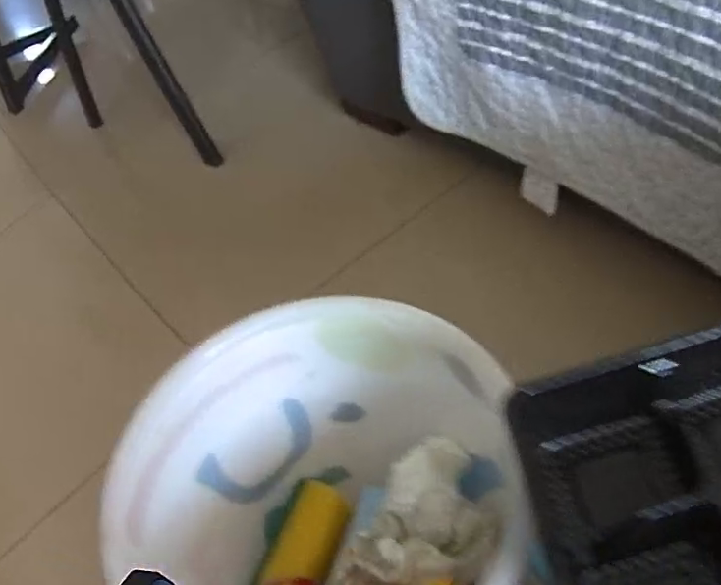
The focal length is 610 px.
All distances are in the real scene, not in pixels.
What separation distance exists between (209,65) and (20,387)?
71.0 centimetres

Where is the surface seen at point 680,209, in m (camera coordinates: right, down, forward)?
(0.267, -0.074, 0.559)

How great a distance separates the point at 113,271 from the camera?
0.91 m

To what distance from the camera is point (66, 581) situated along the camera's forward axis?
0.62m

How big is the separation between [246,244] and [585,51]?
486 mm

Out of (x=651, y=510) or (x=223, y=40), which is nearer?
(x=651, y=510)

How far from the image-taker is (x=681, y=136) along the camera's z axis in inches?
20.13

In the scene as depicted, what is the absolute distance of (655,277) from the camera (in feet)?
2.27

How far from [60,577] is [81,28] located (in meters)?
1.41

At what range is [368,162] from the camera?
93.5cm

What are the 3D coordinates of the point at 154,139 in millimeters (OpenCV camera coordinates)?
(-337, -249, 1113)

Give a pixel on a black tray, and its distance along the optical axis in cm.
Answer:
[715, 496], 18.9 cm

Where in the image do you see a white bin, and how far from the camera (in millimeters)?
[312, 515], 391 millimeters

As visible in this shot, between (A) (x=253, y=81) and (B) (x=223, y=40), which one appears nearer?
(A) (x=253, y=81)

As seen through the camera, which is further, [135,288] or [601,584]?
[135,288]

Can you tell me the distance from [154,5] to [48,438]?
121.8cm

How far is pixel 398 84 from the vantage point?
839 millimetres

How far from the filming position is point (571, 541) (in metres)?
0.21

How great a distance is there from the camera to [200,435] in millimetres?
342
